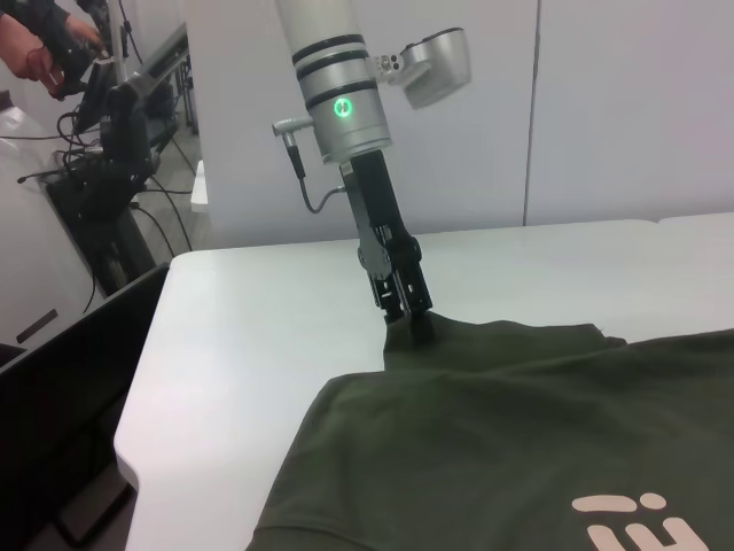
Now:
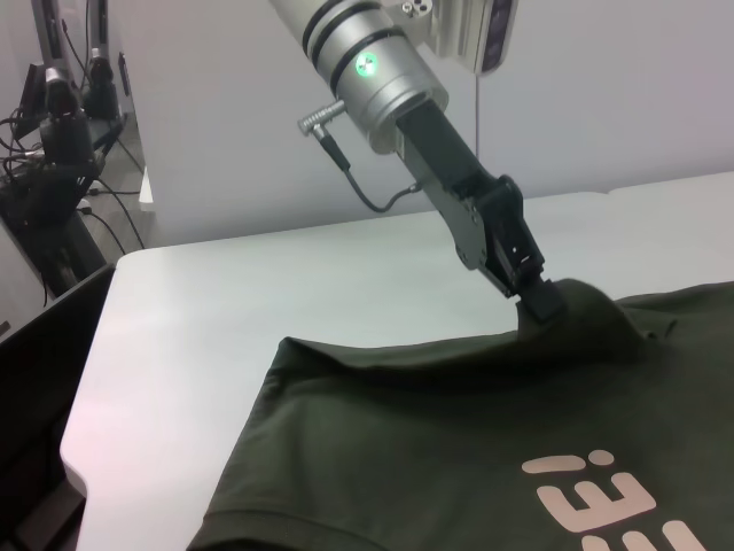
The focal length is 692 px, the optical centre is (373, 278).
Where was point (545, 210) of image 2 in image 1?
[593, 236]
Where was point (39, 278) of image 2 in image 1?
[89, 269]
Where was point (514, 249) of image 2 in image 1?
moved
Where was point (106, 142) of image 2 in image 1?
[160, 141]
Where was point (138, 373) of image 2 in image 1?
[188, 373]
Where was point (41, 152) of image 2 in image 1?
[100, 148]
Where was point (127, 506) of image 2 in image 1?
[176, 503]
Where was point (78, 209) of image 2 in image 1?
[129, 205]
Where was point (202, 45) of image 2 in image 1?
[266, 57]
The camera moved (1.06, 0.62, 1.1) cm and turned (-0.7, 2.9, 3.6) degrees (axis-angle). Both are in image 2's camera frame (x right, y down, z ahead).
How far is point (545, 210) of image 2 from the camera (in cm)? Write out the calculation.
Match in image 1: (593, 236)
Lens distortion: small
With the camera's turn undone = (593, 236) rotated by (0.7, -2.9, -3.6) degrees = (552, 216)
Shift in x = 552 − 545 = 7 px, too small to triangulate
Depth ≈ 83.5 cm
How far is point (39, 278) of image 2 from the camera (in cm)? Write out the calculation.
Match in image 1: (89, 269)
Lens distortion: small
With the camera's turn undone = (89, 269) rotated by (0.7, -2.9, -3.6) degrees = (47, 280)
Shift in x = 47 − 39 = 8 px, too small to triangulate
Depth ≈ 172.5 cm
